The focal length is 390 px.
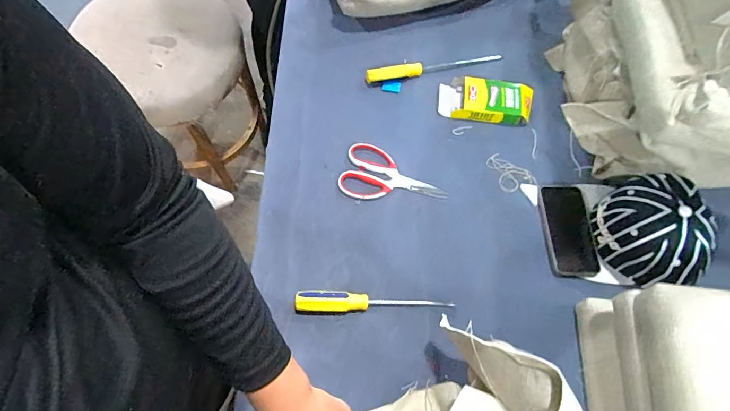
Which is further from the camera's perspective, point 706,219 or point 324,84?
point 324,84

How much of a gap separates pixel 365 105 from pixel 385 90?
5.1cm

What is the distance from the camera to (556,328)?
2.005 feet

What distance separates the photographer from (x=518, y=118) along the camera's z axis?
2.465ft

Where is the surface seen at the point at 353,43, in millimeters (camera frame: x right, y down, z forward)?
(-26, -349, 847)

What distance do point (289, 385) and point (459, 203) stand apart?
430 mm

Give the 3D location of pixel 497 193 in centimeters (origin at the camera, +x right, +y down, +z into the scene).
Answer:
(23.9, -2.2, 71.0)

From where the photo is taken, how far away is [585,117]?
64.7 centimetres

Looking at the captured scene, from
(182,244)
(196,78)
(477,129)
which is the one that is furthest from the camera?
(196,78)

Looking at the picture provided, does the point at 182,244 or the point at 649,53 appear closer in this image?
the point at 182,244

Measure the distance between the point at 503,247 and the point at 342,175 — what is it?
1.002ft

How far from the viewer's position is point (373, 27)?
0.85 metres

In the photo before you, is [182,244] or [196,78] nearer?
[182,244]

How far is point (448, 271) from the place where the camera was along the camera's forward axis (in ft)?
2.16

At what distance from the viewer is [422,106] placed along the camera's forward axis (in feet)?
2.54

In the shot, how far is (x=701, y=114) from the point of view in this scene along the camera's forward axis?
1.360 ft

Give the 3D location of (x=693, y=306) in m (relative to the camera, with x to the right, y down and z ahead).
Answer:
(0.371, 0.113, 0.444)

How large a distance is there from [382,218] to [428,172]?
4.83 inches

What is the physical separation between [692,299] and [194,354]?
541 mm

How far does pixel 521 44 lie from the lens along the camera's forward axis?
846 mm

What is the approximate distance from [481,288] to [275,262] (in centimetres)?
33.9

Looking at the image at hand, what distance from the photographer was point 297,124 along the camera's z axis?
79.7cm

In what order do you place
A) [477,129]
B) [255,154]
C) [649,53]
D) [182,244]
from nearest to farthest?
1. [182,244]
2. [649,53]
3. [477,129]
4. [255,154]
